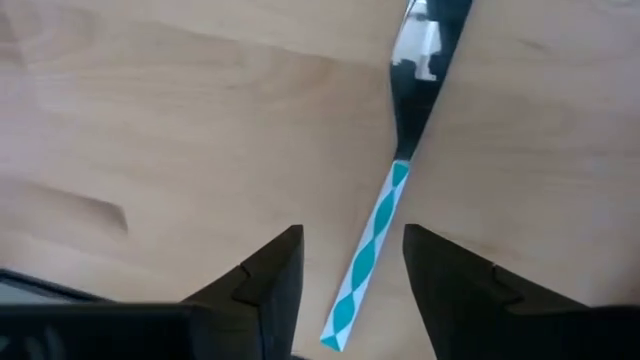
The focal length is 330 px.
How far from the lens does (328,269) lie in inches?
6.56

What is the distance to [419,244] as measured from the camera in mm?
91

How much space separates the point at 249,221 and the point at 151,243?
7.0 centimetres

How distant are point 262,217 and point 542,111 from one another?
0.394 ft

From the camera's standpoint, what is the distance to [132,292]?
0.722 ft

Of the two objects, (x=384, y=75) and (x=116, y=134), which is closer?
(x=384, y=75)

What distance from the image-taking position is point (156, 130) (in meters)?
0.142

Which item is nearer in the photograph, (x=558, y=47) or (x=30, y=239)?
(x=558, y=47)

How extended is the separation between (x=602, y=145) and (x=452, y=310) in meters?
0.083

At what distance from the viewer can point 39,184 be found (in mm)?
179

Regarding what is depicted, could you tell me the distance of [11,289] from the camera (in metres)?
0.242

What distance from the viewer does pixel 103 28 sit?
0.400 feet

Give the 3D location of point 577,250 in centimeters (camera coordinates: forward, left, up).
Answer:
(13.1, -10.4, -2.7)

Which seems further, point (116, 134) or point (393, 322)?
point (393, 322)

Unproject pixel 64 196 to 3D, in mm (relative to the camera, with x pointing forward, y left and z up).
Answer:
(180, 144, -8)

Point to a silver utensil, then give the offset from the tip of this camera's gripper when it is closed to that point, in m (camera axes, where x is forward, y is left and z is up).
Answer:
[420,70], offset (-0.003, -0.022, 0.055)

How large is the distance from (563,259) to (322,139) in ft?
0.368

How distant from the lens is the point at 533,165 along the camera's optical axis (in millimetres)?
116
